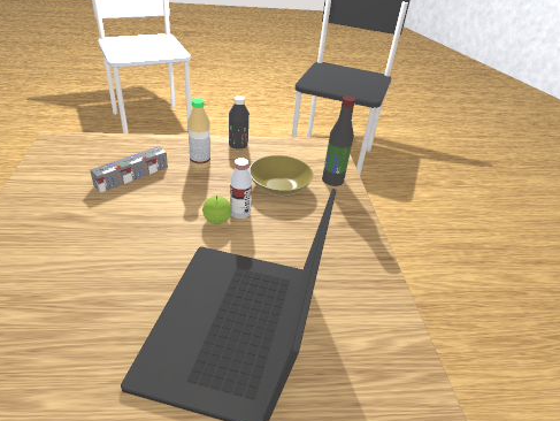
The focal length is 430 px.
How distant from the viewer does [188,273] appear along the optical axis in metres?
0.849

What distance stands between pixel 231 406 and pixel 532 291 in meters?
1.650

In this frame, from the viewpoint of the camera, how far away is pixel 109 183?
1.057 m

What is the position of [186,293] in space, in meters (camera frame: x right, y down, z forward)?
(-0.177, 0.158, 0.807)

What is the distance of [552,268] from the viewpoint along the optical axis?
195.9 centimetres

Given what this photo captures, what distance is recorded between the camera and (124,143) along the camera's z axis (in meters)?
1.248

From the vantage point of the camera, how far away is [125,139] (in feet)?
4.146

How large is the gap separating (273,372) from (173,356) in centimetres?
16.8

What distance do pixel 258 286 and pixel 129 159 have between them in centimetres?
50.8

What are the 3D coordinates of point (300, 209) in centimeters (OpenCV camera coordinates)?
(5.0, -0.1, 106.7)

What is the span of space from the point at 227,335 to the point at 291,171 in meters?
0.553

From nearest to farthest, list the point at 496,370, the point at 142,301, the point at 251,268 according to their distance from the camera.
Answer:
the point at 142,301 → the point at 251,268 → the point at 496,370

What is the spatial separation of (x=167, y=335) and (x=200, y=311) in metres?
0.076

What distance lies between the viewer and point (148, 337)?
0.722m

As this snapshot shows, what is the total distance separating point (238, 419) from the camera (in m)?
0.624

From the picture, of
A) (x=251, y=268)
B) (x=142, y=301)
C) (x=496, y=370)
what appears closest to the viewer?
(x=142, y=301)

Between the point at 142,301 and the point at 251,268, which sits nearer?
the point at 142,301

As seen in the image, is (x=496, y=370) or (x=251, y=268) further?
(x=496, y=370)

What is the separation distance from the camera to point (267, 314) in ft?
2.571

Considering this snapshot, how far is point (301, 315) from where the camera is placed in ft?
1.734

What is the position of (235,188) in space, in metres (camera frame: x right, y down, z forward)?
(-0.101, -0.050, 0.970)

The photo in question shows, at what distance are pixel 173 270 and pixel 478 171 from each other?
2235 mm
